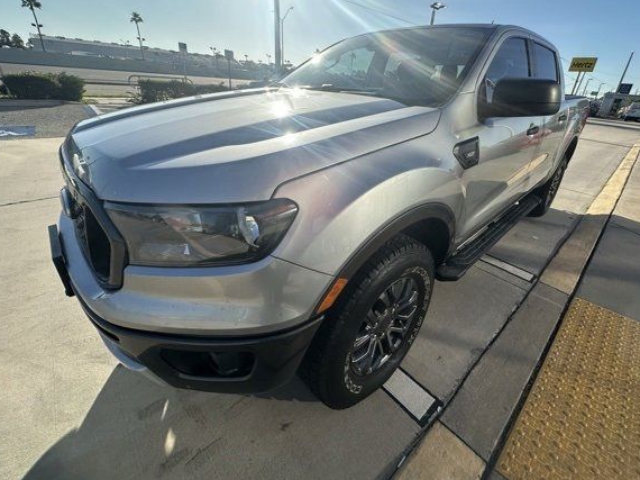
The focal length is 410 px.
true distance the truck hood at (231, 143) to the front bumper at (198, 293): 2.1 feet
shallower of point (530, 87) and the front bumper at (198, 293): the front bumper at (198, 293)
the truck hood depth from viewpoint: 5.6 feet
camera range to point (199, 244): 4.9 feet
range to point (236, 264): 4.9 feet
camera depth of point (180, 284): 4.9 feet
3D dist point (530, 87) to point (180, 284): 6.6 feet
